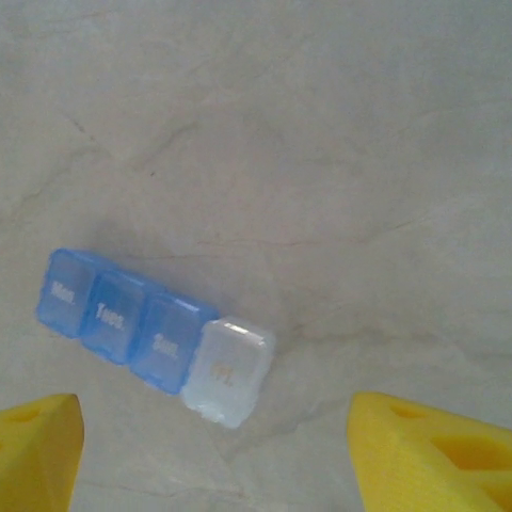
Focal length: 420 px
depth to the pill box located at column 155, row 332:
18 centimeters
the pill box left or right of hand:
Left
